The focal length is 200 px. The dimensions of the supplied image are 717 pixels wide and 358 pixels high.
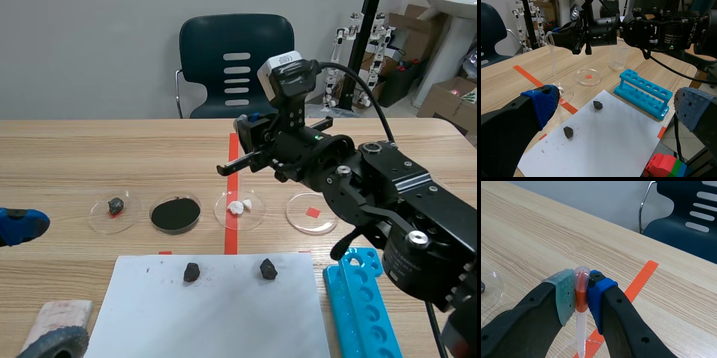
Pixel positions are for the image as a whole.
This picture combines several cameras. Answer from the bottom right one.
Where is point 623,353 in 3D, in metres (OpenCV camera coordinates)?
(0.008, 0.029, 0.066)

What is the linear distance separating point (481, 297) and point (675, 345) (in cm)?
30.4

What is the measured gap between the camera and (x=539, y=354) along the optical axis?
0.267ft

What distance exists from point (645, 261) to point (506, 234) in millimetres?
301

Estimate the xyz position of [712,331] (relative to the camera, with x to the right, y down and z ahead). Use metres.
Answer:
(0.164, 0.090, 0.276)

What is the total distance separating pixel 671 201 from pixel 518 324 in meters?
1.02

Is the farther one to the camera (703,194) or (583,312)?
(703,194)

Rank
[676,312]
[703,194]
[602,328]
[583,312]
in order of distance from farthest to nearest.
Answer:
[703,194] → [676,312] → [583,312] → [602,328]

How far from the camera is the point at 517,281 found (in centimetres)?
33.5

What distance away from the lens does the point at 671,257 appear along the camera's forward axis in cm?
37.7

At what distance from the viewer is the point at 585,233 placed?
1.400ft

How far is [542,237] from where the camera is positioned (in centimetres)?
41.7

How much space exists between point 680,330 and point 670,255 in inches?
6.22

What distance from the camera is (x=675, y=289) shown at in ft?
1.07

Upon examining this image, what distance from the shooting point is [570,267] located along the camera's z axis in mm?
359

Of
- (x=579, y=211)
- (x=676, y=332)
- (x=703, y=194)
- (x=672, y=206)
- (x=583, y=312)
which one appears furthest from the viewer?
(x=672, y=206)

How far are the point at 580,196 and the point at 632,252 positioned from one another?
74.0 cm

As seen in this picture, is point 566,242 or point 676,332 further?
point 566,242

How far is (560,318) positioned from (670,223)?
0.93 m

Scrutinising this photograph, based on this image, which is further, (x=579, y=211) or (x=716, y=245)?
(x=716, y=245)

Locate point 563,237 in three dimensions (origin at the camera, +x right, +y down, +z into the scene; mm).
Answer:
(-75, -68, 417)

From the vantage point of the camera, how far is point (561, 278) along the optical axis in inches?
4.03

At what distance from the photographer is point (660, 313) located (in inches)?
11.59
